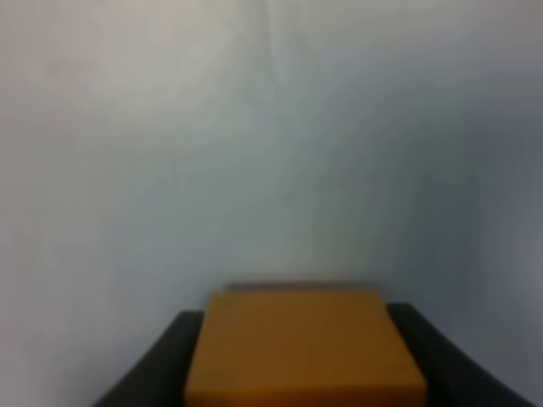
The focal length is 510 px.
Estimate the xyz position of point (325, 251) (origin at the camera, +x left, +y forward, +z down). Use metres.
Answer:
(-0.014, 0.133, 0.012)

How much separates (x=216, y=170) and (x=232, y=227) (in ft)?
0.050

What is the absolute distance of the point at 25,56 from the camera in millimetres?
118

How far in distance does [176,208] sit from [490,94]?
8.2 centimetres

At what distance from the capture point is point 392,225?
0.132 m

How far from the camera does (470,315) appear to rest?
0.137m

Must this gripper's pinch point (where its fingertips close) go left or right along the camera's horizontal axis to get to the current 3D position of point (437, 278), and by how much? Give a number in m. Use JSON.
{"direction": "right", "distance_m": 0.039}

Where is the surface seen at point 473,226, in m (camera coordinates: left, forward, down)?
(-0.052, 0.131, 0.005)

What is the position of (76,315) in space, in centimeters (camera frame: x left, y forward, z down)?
(5.0, 13.5, 2.9)

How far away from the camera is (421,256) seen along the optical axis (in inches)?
5.26

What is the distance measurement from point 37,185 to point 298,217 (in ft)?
0.212

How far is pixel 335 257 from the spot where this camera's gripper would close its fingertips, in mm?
25

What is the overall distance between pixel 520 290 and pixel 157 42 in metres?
0.111

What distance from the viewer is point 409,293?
0.136 m

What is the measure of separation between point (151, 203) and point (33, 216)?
0.096ft

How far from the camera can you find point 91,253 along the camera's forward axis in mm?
131

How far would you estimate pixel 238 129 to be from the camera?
0.407 feet

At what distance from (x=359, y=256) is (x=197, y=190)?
0.149 ft

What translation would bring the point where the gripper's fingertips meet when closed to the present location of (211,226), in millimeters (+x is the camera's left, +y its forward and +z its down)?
(19, 10, -26)

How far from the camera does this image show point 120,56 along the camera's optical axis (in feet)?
0.391

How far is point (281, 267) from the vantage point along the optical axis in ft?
0.438
